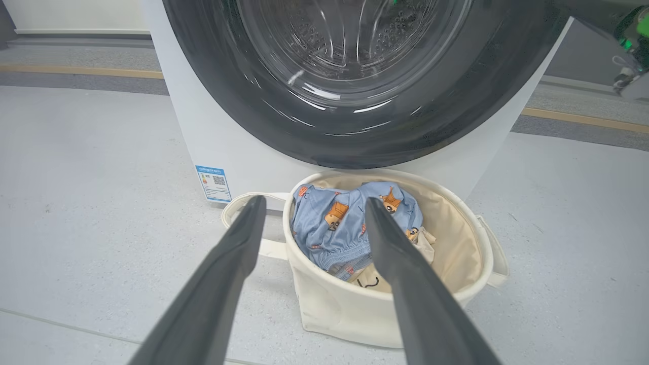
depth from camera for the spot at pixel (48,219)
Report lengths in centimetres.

roughly 60.5 cm

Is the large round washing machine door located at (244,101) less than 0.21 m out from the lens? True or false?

false

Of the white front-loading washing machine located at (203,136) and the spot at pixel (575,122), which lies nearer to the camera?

the white front-loading washing machine located at (203,136)

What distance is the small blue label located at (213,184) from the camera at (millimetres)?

roughly 601 mm

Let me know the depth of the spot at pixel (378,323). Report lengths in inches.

roughly 14.2 in

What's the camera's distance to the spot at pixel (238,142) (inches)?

roughly 19.7 in

